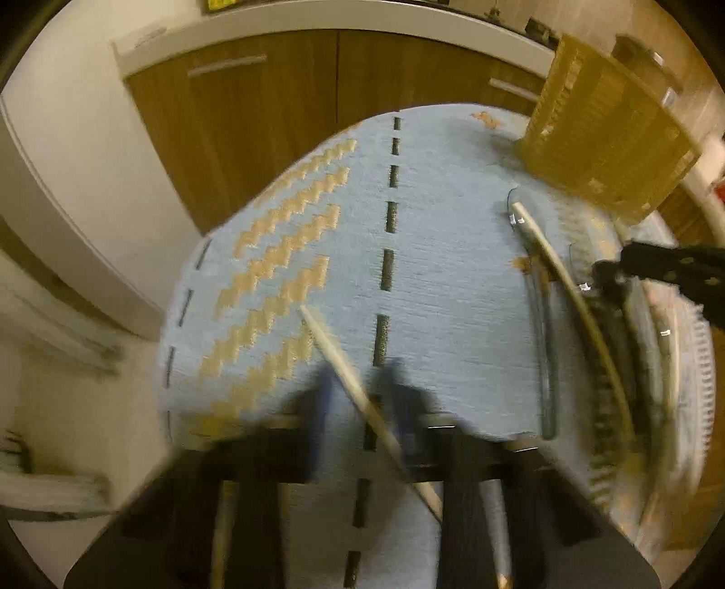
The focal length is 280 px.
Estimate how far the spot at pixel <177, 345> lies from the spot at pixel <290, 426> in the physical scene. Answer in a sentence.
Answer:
The Euclidean distance from the spot at pixel <290, 426> to the spot at pixel <177, 345> measures 107 mm.
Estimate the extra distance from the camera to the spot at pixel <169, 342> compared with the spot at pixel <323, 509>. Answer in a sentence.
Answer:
The front-to-back separation from the spot at pixel <323, 509> back to the spot at pixel <169, 342> is 40 mm.
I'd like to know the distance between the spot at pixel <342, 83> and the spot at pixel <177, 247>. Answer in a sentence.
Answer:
The distance separating the spot at pixel <342, 83> and the spot at pixel <177, 247> is roughly 527 mm.
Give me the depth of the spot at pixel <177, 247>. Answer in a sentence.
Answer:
Judging by eye, the spot at pixel <177, 247> is 571 mm from the camera.
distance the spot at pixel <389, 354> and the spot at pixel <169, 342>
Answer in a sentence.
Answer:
distance from the spot at pixel <389, 354> to the spot at pixel <169, 342> is roughly 133 mm
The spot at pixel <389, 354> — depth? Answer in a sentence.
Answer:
The distance from the camera to the spot at pixel <389, 354> comes out to 134 mm.
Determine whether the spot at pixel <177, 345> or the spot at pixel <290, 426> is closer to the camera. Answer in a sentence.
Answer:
Of the spot at pixel <177, 345> and the spot at pixel <290, 426>, the camera is closer to the spot at pixel <290, 426>.
